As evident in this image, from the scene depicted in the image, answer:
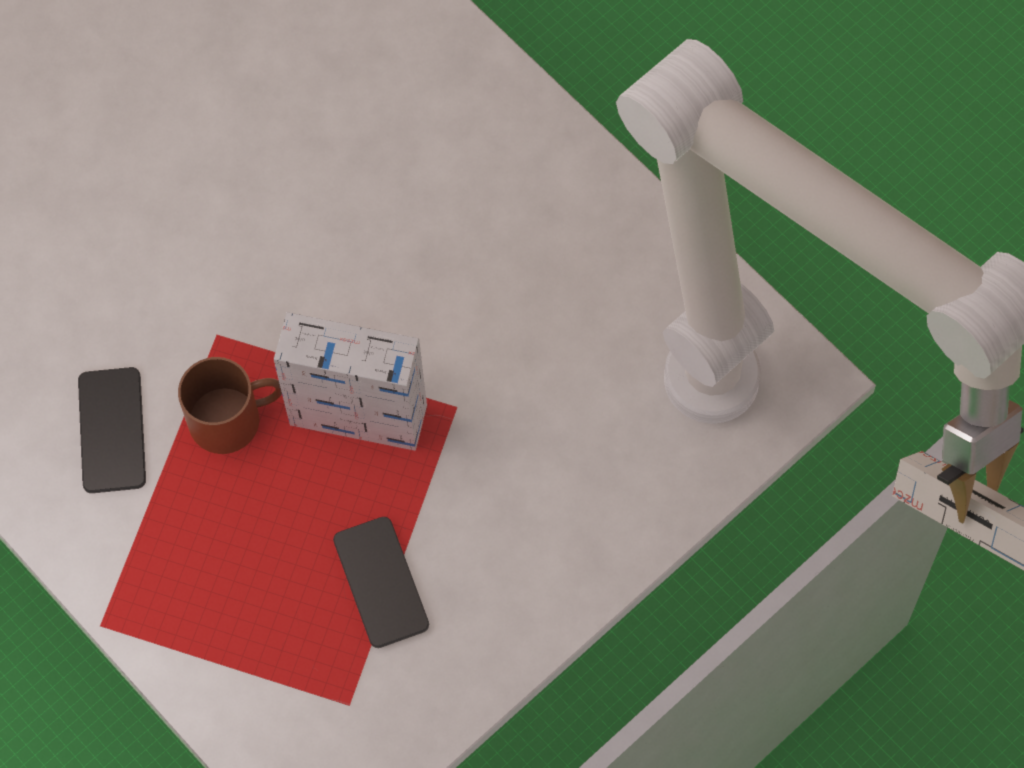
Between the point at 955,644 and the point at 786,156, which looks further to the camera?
the point at 955,644

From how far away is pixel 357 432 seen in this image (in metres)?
3.265

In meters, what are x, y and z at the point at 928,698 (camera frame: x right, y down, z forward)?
(0.590, 0.446, 3.829)

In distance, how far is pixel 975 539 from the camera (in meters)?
2.897

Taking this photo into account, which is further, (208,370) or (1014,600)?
(1014,600)

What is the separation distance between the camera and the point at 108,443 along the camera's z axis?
10.767ft

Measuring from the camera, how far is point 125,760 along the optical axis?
3.811m

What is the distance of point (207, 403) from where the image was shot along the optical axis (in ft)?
10.835

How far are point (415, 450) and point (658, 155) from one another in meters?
0.638

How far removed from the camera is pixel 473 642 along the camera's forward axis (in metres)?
3.189

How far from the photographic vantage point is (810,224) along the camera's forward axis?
2757 mm

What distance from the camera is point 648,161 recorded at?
415.4 centimetres

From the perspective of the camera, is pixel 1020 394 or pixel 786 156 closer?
pixel 786 156

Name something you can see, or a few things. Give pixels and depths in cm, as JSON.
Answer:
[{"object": "mug", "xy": [222, 404], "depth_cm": 330.2}]

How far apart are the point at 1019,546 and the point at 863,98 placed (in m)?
1.469

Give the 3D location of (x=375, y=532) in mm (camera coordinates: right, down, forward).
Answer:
(-163, 178, 3233)

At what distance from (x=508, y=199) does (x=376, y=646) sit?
1.993 ft

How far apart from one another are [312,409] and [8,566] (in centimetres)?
88.5
